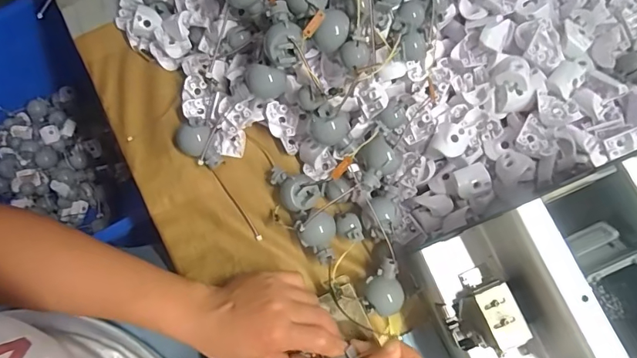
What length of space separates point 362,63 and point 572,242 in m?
0.215

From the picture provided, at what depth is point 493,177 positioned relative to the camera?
0.425 meters

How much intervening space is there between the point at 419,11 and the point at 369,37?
49mm

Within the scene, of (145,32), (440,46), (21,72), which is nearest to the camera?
(440,46)

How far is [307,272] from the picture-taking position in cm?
44.3

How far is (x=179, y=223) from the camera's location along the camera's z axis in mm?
457

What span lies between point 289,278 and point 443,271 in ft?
0.419

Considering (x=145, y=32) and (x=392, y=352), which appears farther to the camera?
(x=145, y=32)

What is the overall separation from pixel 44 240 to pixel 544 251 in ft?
1.208

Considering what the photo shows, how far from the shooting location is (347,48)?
38.6 centimetres

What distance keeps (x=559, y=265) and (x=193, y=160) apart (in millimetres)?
343

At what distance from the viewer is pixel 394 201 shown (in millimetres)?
415

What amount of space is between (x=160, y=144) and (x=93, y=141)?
491mm

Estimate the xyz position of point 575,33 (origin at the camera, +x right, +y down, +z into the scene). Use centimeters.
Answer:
(23.6, -13.4, 41.5)

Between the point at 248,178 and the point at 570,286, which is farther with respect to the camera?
the point at 248,178

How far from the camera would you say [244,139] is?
1.526 ft

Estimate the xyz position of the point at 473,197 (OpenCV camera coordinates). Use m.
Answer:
(0.141, 0.017, 0.411)

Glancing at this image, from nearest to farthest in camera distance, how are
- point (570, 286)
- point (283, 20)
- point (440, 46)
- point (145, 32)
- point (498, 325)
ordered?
point (570, 286) → point (498, 325) → point (283, 20) → point (440, 46) → point (145, 32)

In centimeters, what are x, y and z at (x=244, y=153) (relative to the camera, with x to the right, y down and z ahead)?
(-7.7, -2.6, 47.4)

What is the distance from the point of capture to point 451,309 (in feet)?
1.180

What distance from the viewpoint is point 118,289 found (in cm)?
35.7

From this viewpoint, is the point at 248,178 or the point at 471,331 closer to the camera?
the point at 471,331

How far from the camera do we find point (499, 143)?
41.6 cm
